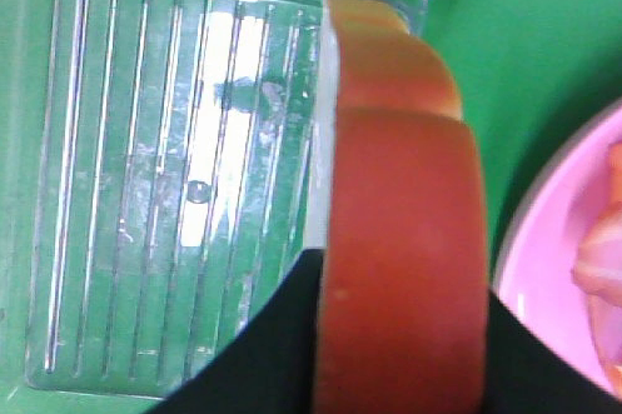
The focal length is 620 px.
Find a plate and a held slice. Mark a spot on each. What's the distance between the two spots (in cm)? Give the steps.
Plate: pixel (528, 255), depth ≈ 24.5 cm
Held slice: pixel (403, 268), depth ≈ 7.0 cm
Offset across the image ≈ 6.7 cm
Depth offset = 24.5 - 7.0 = 17.5 cm
Distance = √(offset across the image² + depth offset²) = √(6.7² + 17.5²) = 18.7 cm
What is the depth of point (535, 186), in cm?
23.7
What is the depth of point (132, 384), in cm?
26.3
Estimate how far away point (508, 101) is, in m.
0.25
